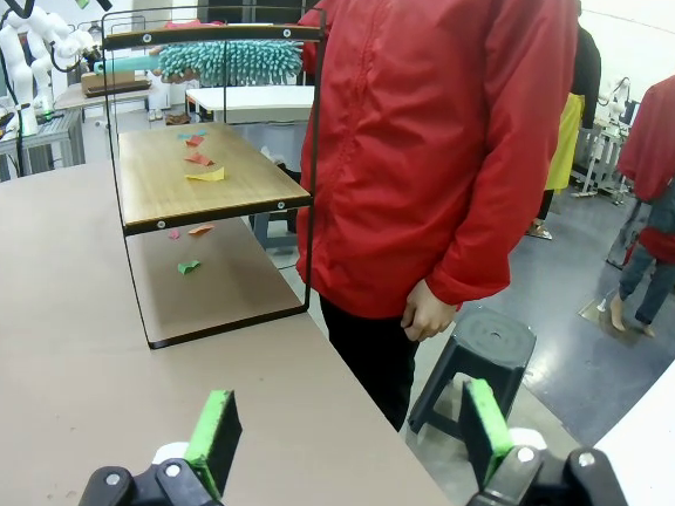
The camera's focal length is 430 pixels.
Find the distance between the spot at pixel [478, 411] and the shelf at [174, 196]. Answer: Roughly 0.419 m in a straight line.
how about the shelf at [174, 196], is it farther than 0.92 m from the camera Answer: No
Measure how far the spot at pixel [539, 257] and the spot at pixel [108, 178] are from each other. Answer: Around 2.334 m, point to point.
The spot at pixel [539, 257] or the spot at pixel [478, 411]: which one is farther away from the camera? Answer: The spot at pixel [539, 257] is deeper.
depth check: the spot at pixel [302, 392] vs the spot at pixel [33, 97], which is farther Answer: The spot at pixel [33, 97] sits farther back.
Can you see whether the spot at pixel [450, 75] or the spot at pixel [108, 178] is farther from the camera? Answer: My answer is the spot at pixel [108, 178].
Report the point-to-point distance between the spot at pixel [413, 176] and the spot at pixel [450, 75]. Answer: It comes to 0.139 m.
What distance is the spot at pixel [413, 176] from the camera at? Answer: 0.541 m, roughly.
